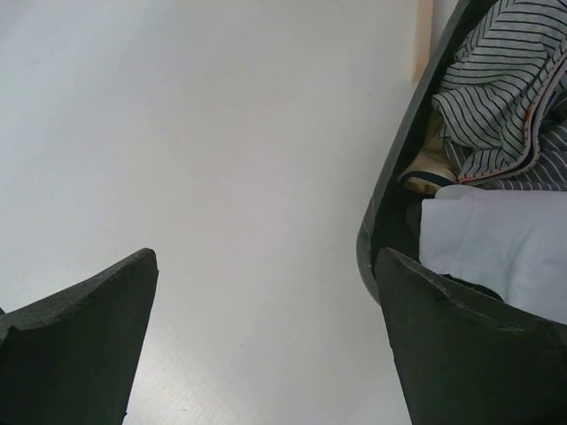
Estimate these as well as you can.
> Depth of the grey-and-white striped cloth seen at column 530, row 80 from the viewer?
Somewhere near 11.2 inches.
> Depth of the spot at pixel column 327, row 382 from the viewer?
Somewhere near 13.2 inches.
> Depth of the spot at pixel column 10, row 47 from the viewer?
Somewhere near 18.7 inches.
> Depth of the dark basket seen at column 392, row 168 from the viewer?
Somewhere near 12.3 inches.
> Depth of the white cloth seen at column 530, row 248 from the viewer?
Somewhere near 9.7 inches.
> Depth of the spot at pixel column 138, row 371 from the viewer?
Somewhere near 14.0 inches.
